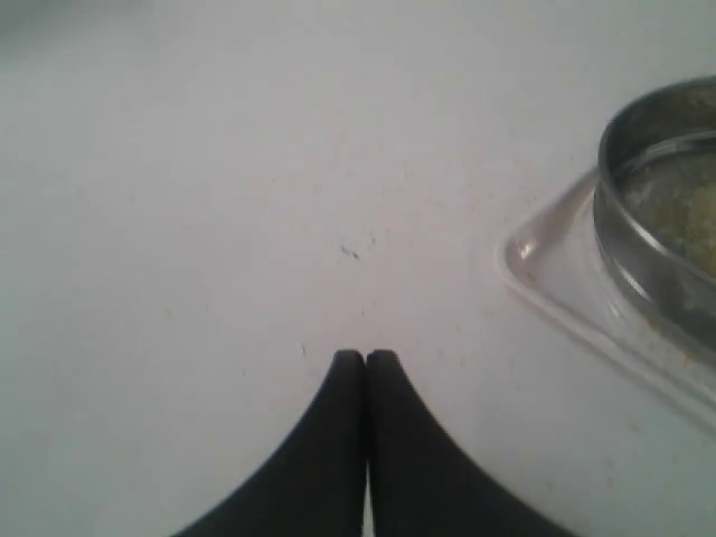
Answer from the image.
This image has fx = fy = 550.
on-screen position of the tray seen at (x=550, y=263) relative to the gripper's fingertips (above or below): above
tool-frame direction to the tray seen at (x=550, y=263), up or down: down
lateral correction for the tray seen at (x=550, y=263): right
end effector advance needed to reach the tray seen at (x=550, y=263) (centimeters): 19
